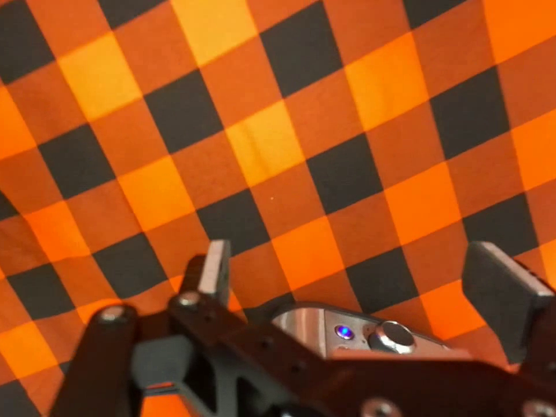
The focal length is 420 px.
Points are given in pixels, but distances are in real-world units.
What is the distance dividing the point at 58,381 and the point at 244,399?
1.001ft

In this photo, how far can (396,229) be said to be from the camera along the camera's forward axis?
277mm

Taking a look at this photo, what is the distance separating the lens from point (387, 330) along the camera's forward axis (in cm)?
25.2

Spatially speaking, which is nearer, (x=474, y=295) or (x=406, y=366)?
(x=406, y=366)

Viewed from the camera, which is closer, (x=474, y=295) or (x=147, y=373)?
(x=147, y=373)

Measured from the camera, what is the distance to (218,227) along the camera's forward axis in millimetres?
284

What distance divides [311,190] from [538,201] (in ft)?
0.455

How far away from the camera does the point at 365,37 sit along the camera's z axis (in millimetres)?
243

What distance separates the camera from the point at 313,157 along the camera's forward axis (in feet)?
0.872

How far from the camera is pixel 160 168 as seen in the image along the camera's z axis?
0.274 metres

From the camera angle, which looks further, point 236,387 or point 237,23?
point 237,23

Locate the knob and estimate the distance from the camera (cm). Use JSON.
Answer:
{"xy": [395, 336], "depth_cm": 24.9}

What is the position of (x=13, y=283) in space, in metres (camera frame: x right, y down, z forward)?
(-0.196, 0.056, 0.309)

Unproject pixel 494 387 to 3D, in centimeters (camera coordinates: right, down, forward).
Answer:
(4.5, 3.7, 9.0)

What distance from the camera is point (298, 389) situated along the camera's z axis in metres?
0.080

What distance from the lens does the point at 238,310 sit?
302mm

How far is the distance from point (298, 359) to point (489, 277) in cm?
9.0

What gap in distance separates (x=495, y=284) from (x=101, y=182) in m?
0.238
